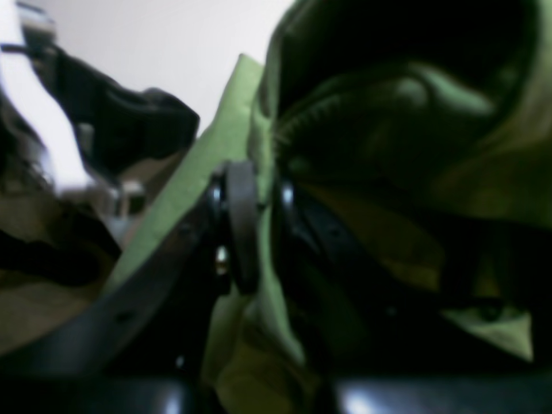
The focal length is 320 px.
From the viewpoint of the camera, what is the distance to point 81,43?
0.237 meters

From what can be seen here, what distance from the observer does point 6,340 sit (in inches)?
41.51

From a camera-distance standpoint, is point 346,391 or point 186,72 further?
point 186,72

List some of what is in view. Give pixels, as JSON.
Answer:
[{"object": "cloth", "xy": [411, 114]}]

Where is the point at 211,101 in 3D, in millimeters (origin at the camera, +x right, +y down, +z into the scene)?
(-45, -73, 216)

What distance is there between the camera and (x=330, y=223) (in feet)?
0.277

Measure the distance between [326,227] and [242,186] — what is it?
0.093 ft

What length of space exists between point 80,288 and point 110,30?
1102 mm

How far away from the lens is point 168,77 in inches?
8.80

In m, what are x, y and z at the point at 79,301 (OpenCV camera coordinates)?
(-0.691, 0.330, 1.073)

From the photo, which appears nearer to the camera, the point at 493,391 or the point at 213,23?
the point at 493,391

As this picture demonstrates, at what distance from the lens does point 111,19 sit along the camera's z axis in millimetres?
239

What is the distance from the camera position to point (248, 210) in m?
0.092

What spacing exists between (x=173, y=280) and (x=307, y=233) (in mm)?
36

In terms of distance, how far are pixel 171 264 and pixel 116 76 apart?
8.37 inches

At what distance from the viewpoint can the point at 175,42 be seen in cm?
23.0

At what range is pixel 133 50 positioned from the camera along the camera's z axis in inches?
9.10
